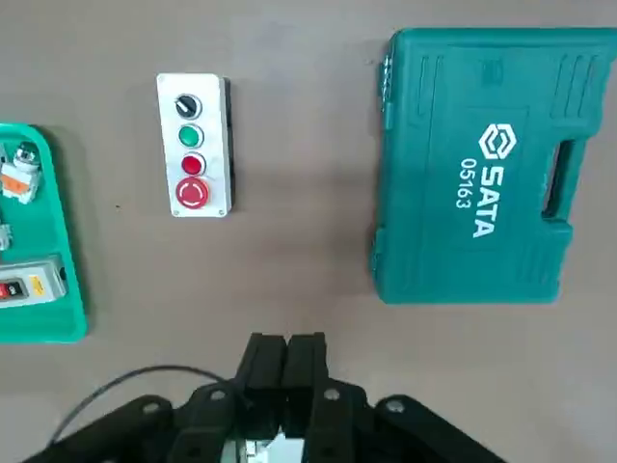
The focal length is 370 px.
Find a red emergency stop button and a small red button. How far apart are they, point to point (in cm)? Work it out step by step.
Red emergency stop button: at (191, 192), depth ~ 44.2 cm
Small red button: at (194, 164), depth ~ 44.0 cm
Offset across the image ~ 3.3 cm
Depth offset = 44.2 - 44.0 = 0.2 cm
Straight-line distance = sqrt(offset across the image**2 + depth offset**2) = sqrt(3.3**2 + 0.2**2) = 3.3 cm
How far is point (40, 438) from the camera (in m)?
0.677
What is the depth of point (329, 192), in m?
0.532
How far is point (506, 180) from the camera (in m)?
0.452
